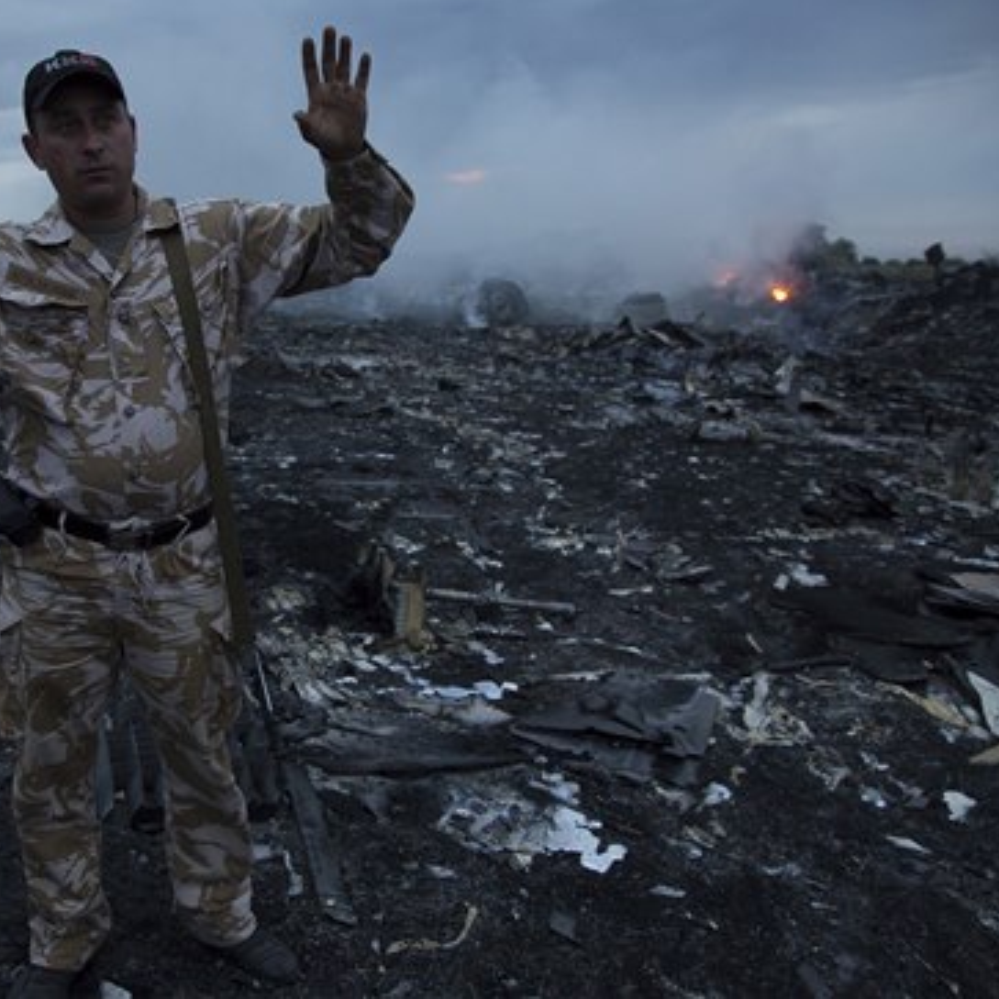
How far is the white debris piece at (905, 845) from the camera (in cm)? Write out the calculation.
Endpoints: (885, 837), (932, 852)
Physical size ≈ 20.4 cm
Size in the image = √((932 - 885)² + (852 - 837)²) = 49 px
Focal length ≈ 880 px
Distance from the camera = focal length · physical size / size in the image = 880 · 20.4 / 49 = 366.4 cm
